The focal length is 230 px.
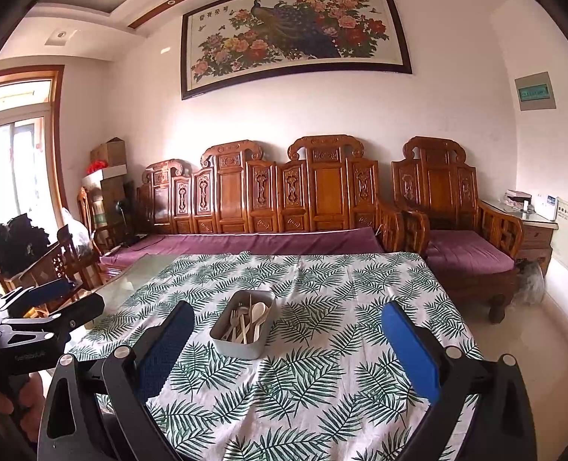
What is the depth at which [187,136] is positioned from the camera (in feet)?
5.591

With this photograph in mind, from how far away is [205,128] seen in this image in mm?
1654

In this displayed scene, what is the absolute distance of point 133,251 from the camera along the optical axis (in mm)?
1487

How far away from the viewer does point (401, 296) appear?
607mm

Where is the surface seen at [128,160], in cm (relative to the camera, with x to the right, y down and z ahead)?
(-159.0, -73.7, 189.3)

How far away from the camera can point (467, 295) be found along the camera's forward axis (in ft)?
2.777

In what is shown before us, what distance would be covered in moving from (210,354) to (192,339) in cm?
8.2

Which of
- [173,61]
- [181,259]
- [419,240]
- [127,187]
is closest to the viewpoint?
[419,240]

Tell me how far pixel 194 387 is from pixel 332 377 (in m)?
0.287

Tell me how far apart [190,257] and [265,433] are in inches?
35.17

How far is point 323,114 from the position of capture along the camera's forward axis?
1455 mm

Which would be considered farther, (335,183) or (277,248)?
(335,183)

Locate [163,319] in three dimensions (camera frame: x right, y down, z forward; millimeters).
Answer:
(-375, 270, 602)

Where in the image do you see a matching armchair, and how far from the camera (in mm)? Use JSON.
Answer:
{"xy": [454, 220], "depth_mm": 1302}

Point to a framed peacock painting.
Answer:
(293,37)

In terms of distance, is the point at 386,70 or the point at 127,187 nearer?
the point at 386,70

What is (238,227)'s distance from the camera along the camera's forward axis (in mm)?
1689

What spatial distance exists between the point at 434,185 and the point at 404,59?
0.961 m

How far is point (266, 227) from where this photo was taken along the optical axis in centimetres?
164.0
